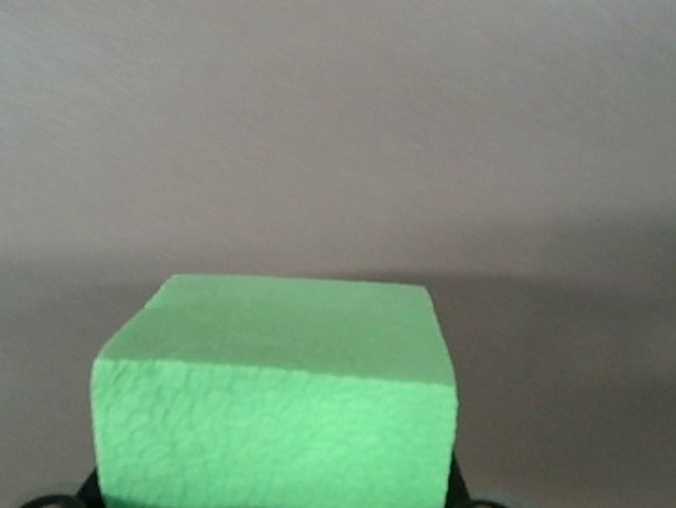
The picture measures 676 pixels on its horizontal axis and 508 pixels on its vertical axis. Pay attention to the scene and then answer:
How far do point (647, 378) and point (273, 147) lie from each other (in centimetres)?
14.5

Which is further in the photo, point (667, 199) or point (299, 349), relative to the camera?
point (667, 199)

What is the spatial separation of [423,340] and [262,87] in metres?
0.12

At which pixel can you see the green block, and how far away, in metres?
(272, 425), 0.117 metres

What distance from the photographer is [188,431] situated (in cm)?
11.8

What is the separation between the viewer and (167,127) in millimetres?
224

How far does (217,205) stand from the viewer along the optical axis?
0.23m

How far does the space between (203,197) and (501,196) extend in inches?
3.80

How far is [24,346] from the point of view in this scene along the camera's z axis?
23.5 centimetres

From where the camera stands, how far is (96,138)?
0.736 ft

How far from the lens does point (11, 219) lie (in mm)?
229

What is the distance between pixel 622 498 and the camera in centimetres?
24.2

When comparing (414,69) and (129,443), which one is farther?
(414,69)

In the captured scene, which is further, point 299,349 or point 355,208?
point 355,208

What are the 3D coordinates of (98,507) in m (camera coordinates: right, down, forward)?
(-0.042, 0.044, 0.124)

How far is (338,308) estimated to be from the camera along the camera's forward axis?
0.15m

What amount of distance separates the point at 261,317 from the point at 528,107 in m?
0.13

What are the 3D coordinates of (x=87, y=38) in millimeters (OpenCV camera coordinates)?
(-80, -69, 219)
